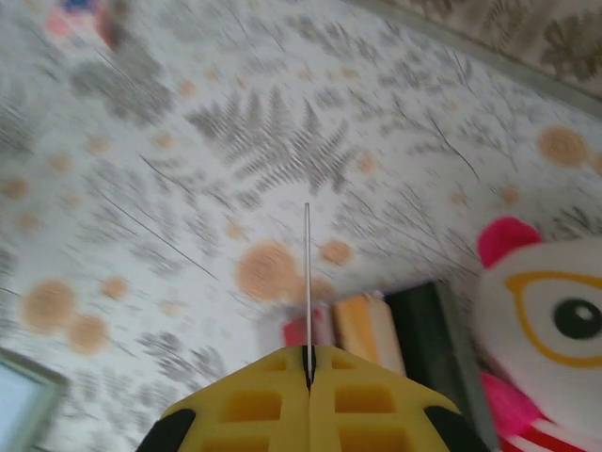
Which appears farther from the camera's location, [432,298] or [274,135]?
[274,135]

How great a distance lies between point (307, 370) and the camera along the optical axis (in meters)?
0.08

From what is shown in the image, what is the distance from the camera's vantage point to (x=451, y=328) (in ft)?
0.62

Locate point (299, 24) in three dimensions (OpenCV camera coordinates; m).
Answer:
(-0.004, -0.202, 0.366)

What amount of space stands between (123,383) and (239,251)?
0.12 m

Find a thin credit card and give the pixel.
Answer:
[307, 273]

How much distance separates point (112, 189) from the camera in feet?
1.03

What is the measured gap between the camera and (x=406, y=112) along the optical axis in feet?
1.06

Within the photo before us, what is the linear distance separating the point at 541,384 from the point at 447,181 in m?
0.16

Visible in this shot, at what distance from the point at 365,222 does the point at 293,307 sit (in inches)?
3.43

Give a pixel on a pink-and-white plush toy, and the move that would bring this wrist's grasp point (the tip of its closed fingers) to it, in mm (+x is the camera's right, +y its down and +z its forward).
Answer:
[546,320], offset (125, 14, 96)

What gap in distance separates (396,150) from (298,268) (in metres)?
0.13

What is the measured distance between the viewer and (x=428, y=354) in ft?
0.64

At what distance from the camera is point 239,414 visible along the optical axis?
71 millimetres

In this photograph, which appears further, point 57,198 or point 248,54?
point 248,54

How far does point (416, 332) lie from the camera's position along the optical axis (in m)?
0.20

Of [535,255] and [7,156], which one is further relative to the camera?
[7,156]

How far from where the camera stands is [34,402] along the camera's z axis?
25.4cm

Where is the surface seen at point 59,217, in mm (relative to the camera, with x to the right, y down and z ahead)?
(-207, -7, 308)
